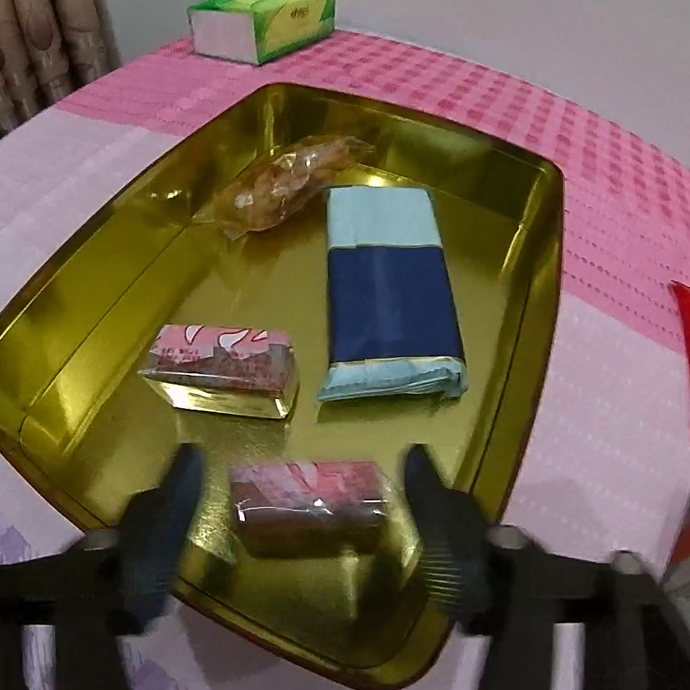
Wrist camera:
Which way should a wrist camera swing, left or right, to re-center its view from the blue bar at (389, 292) to the pink-wrapped snack at (226, 363)?
left
If a robot correctly reported which side of the pink-wrapped snack at (226, 363) the blue bar at (389, 292) is on, what did it report, right or left?
right
